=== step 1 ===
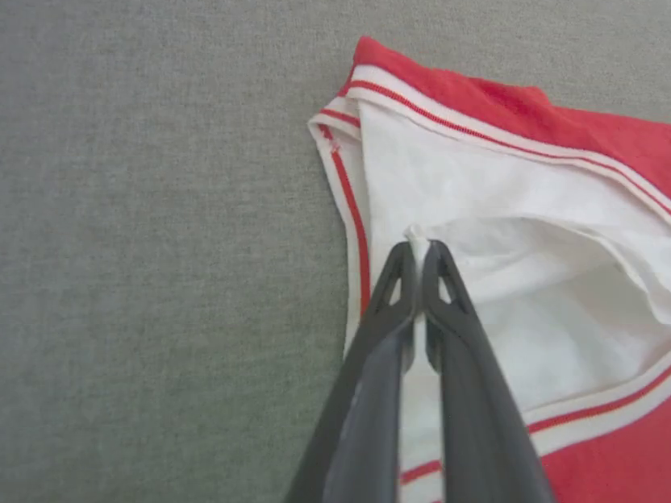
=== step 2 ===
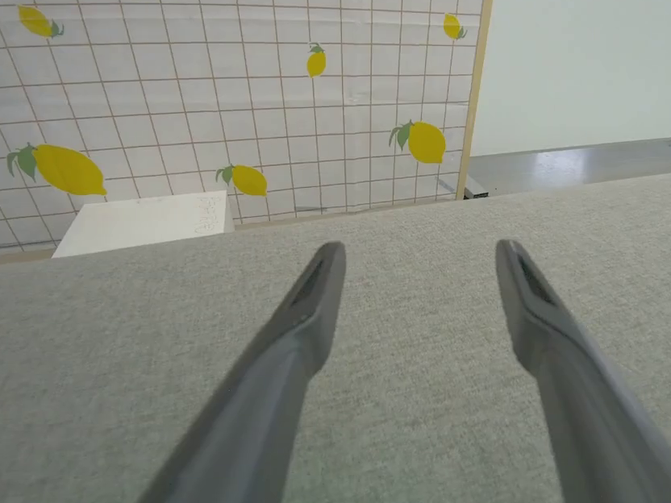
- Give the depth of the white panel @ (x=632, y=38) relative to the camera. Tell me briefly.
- 86.4 centimetres, roughly.
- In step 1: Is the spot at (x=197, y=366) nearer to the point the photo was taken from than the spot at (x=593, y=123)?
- Yes.
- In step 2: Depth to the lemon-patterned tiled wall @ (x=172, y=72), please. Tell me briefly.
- Somewhere near 61.0 centimetres.
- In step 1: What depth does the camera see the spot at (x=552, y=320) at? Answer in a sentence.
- I'd estimate 14.1 centimetres.
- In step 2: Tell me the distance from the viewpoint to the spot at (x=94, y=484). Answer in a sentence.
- That's 12.3 centimetres.
